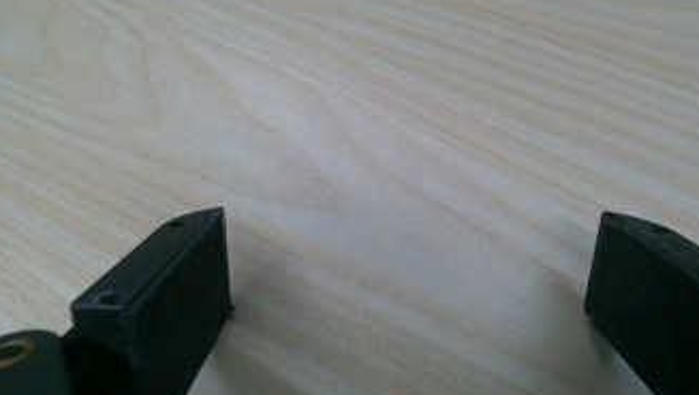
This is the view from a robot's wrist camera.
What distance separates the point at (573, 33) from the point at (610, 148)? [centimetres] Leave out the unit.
4.4
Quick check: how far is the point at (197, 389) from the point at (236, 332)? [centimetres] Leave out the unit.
1.3
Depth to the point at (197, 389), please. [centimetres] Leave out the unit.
9.4
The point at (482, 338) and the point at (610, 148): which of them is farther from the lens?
point at (610, 148)
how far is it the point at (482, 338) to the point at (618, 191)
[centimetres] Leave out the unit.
5.3
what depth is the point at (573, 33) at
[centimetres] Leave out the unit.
14.2
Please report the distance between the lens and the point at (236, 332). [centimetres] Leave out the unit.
10.0
